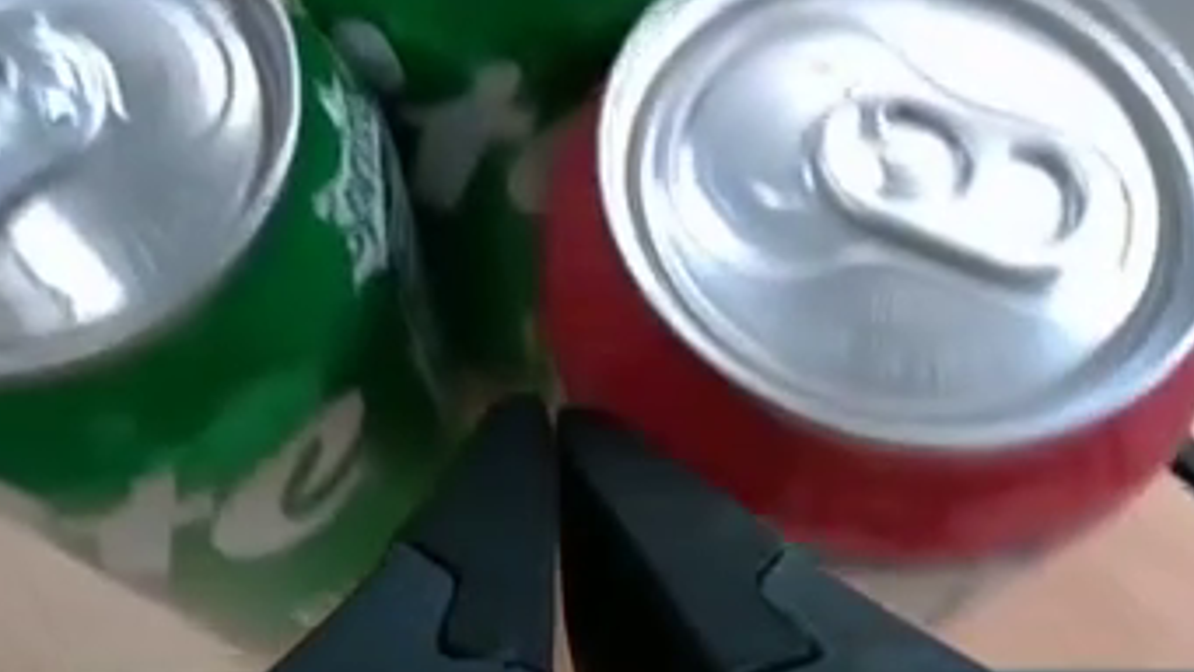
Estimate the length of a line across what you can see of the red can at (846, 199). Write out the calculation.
Actual span ~ 5.9 cm
Edges: (621, 61), (1191, 411)
Apparent span = sqrt((1191 - 621)**2 + (411 - 61)**2) = 669 px
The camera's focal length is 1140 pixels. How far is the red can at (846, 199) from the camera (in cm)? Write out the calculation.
Distance = focal length * actual span / apparent span = 1140 * 5.9 / 669 = 10.1 cm
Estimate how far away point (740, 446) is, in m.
0.098
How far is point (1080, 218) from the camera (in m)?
0.099
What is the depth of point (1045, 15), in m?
0.107
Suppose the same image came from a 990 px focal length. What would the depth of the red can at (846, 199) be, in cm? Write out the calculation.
Distance = focal length * actual span / apparent span = 990 * 5.9 / 669 = 8.7 cm
